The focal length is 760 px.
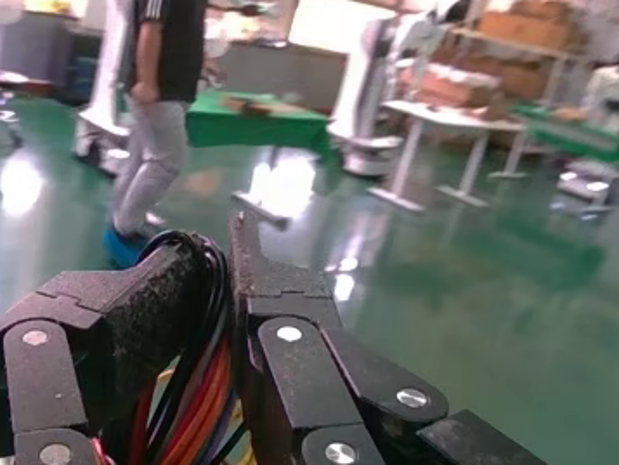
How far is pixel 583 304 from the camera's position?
4418 millimetres

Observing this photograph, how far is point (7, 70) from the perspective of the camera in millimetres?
5641

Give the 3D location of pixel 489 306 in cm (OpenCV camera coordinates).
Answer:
(88.6, 37.4, 408.9)

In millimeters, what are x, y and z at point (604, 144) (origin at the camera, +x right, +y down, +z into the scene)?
(2446, -749, 7000)

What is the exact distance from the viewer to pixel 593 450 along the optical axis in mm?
2963

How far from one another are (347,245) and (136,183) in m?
1.57

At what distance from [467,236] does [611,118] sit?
2.83 metres

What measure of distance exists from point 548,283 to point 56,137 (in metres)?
3.15

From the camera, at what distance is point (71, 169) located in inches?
168.70

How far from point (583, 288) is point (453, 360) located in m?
1.62

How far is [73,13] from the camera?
5.67m

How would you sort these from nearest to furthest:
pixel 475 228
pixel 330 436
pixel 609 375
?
1. pixel 330 436
2. pixel 609 375
3. pixel 475 228

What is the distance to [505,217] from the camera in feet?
19.03

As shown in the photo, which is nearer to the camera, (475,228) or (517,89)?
(475,228)

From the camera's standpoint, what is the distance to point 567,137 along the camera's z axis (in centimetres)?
712.0

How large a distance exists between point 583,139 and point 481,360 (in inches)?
164.74

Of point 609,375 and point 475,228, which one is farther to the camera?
point 475,228

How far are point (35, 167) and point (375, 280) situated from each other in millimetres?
1998

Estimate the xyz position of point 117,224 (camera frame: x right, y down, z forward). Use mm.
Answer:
(-887, -35, 3384)

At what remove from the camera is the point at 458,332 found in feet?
12.05

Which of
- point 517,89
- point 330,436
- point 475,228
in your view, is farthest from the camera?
point 517,89

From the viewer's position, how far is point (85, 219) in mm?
3588
